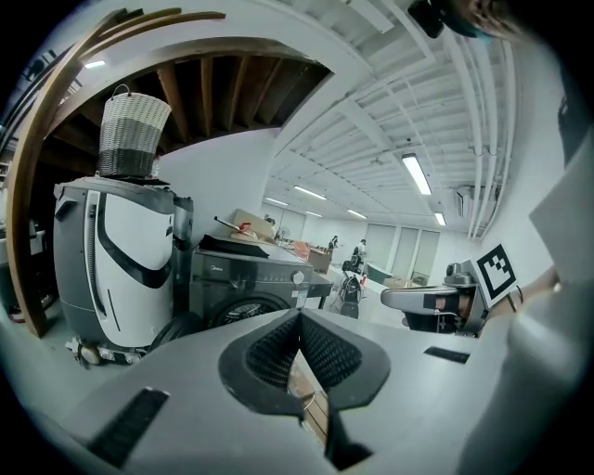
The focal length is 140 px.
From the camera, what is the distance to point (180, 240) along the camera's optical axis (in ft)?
3.689

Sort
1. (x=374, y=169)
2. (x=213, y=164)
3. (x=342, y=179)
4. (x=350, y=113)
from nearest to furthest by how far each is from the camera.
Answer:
1. (x=350, y=113)
2. (x=213, y=164)
3. (x=374, y=169)
4. (x=342, y=179)

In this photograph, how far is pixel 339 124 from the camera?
5.347 feet

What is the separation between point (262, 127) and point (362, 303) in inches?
137.96

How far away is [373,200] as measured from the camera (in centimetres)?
407.6

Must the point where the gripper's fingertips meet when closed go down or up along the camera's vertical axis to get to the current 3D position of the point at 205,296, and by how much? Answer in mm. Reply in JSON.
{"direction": "down", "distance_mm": 195}

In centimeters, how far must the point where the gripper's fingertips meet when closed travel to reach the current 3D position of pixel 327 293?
147.7

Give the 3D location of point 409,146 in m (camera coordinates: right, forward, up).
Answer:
(1.523, 1.385, 1.258)

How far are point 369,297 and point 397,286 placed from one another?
2.072 m

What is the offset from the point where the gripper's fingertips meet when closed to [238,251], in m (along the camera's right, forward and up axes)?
(-0.292, 0.536, -0.009)

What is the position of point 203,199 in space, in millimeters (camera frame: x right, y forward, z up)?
(-1196, 1576, 502)

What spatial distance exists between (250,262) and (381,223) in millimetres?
6314

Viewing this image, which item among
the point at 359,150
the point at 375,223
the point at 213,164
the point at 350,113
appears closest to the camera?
the point at 350,113

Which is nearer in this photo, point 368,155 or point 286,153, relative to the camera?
point 368,155

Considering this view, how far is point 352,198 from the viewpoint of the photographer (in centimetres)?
448.9

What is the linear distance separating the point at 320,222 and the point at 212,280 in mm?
6003

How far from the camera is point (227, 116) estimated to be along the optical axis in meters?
1.178

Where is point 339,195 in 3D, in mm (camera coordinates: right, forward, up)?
(1428, 4522, 1479)

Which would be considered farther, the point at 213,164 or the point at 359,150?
the point at 359,150

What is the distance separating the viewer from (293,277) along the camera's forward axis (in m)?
0.695

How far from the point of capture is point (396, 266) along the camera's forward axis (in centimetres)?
487.9

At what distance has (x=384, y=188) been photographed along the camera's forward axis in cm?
313.9

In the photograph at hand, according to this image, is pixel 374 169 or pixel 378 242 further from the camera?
pixel 378 242

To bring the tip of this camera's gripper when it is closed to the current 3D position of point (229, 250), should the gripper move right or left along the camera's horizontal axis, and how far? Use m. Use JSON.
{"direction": "left", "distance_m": 0.327}

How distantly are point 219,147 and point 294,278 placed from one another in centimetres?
192.6

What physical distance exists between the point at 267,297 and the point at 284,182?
4.503 meters

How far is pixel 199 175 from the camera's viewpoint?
1.479 meters
